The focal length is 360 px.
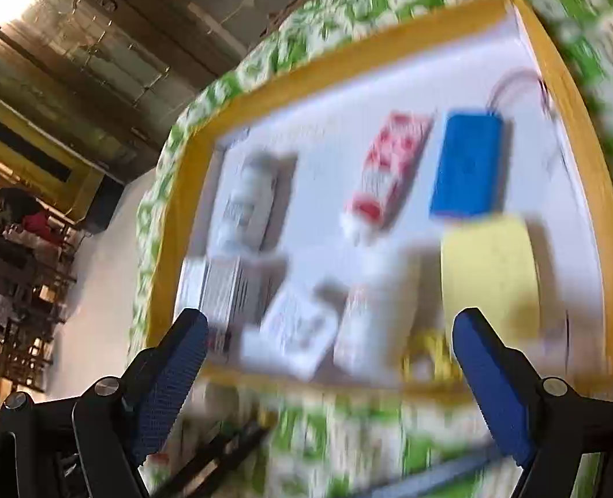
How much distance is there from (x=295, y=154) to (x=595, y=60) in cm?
23.3

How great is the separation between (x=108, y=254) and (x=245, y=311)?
7.830ft

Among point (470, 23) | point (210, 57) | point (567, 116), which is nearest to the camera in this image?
point (567, 116)

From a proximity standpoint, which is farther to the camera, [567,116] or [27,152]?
[27,152]

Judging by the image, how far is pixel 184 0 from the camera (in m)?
0.984

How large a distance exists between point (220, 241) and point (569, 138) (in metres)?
0.244

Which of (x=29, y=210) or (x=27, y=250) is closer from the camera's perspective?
(x=27, y=250)

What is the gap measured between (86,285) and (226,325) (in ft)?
8.870

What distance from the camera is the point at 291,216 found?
10.21 inches

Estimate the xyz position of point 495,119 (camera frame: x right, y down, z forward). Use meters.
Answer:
(0.103, -0.070, 0.165)

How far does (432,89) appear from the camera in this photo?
21.3cm

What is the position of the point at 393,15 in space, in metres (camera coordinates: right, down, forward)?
(0.066, -0.180, 0.226)

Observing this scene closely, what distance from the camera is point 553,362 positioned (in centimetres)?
12.7

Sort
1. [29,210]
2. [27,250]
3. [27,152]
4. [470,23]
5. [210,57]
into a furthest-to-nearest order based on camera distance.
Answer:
[29,210], [27,250], [27,152], [210,57], [470,23]

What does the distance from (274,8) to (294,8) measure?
63.8 centimetres

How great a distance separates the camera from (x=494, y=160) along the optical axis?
0.163 m

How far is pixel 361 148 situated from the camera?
0.779 feet

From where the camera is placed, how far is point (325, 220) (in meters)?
0.238

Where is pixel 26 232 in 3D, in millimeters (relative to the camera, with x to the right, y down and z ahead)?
(-2682, -86, 2622)

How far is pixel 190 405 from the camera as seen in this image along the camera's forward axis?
234 mm

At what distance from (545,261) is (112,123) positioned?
2.227 m

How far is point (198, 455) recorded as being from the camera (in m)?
0.231

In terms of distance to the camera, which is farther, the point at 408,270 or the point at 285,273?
the point at 285,273
